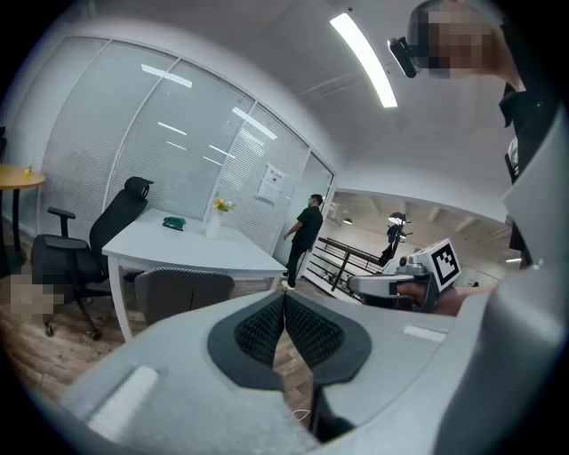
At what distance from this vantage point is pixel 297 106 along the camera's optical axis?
5.866ft

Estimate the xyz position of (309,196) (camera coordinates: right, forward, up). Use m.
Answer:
(0.521, 2.499, 0.547)

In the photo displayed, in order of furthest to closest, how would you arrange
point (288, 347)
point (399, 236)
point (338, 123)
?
point (338, 123)
point (399, 236)
point (288, 347)

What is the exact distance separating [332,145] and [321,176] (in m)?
0.744

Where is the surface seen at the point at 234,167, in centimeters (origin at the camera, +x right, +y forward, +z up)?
(-58.4, 149.1, 70.0)

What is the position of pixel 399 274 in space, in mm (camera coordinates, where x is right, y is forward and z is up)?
(215, 191, -90)

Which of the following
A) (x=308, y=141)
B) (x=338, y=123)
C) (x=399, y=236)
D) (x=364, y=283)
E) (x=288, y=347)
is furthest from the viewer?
(x=338, y=123)

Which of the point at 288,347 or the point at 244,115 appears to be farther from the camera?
the point at 244,115

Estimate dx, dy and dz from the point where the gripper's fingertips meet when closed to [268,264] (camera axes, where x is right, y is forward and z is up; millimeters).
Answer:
(-110, 800, -221)

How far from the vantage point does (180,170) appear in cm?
114.6

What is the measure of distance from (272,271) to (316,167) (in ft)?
7.447

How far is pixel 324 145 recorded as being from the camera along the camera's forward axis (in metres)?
2.347

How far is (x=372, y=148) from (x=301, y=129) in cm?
174.0

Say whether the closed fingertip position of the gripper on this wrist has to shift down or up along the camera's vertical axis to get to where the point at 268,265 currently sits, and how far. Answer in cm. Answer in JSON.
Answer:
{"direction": "down", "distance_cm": 22.2}

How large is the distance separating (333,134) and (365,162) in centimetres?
91.7

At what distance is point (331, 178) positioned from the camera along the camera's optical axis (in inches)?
110.54

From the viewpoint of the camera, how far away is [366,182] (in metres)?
2.379

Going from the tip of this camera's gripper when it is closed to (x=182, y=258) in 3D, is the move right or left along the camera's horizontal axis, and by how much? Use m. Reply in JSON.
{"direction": "left", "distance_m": 0.483}

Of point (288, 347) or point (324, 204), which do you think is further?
point (324, 204)

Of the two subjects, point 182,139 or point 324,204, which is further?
point 324,204

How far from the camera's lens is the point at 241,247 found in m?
1.055

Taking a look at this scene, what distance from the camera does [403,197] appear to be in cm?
182.3

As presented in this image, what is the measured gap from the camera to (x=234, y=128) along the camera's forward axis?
4.427 feet

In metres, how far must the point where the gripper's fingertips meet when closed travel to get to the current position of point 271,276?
0.843

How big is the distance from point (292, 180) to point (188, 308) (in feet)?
6.696

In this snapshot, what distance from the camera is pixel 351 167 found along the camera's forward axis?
107.16 inches

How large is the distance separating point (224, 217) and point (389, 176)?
114.43 inches
